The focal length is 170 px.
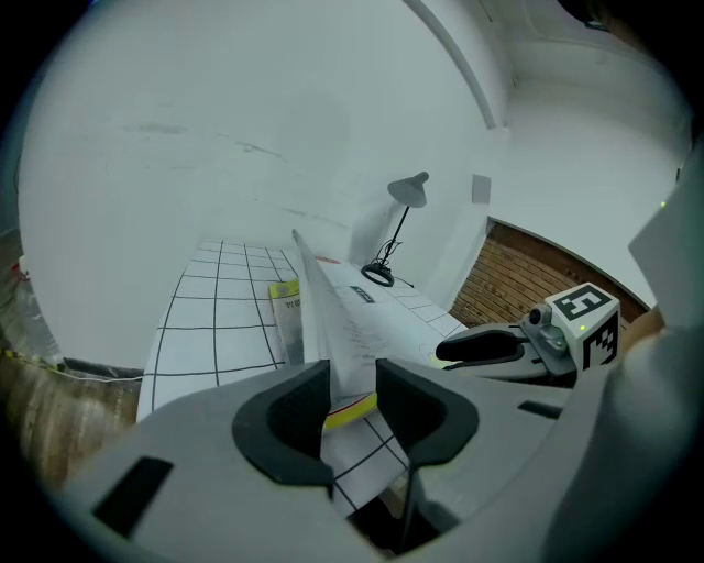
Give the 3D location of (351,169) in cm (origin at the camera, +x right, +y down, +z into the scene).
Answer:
(-0.5, -41.5, 55.7)

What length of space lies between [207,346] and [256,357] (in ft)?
0.206

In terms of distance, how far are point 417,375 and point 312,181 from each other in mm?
606

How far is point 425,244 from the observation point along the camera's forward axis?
3.384ft

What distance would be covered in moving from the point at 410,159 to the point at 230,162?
0.732 m

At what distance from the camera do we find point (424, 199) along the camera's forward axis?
1.617 feet

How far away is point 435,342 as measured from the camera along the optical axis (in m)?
0.385

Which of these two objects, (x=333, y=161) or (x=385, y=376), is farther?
(x=333, y=161)

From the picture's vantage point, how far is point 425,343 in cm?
36.6

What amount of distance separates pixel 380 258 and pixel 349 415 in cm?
69.4

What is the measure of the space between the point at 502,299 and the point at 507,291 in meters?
0.077

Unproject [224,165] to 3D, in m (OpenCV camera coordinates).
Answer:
(-0.363, -0.327, 0.346)

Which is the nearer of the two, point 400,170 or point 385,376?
point 385,376

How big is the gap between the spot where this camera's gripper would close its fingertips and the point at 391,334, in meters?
0.261

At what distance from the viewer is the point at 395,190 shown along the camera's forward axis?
53.0 cm

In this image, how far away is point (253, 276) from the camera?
33.2 centimetres

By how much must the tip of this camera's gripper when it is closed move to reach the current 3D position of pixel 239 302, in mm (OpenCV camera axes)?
(-197, -16, 135)

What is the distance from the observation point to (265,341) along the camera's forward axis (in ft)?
0.670

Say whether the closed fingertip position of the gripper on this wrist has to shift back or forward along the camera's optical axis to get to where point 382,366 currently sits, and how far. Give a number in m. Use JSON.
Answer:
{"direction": "back", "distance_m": 0.019}

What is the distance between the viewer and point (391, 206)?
28.98 inches

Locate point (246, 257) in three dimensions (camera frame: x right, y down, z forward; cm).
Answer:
(-27.9, -6.0, 39.5)

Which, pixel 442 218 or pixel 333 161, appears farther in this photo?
pixel 442 218

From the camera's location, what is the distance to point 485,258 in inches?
47.38

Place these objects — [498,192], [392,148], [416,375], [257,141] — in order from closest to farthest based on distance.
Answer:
[416,375] < [257,141] < [392,148] < [498,192]

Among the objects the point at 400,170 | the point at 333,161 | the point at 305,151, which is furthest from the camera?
the point at 400,170

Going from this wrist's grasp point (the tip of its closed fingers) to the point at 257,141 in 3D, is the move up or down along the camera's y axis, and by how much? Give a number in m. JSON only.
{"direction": "up", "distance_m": 0.460}

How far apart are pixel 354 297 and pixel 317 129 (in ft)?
1.808
